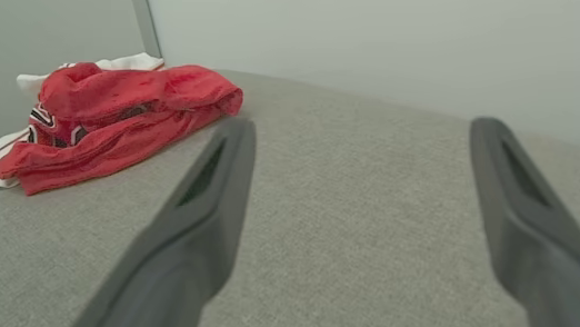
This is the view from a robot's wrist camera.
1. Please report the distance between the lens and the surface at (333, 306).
29.5 cm
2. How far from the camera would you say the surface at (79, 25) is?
101.2 cm
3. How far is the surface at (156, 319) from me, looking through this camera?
7.4 cm
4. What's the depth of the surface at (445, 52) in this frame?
66.8 cm
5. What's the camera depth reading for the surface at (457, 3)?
62.6 cm
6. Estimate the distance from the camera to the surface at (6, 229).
42.2 cm
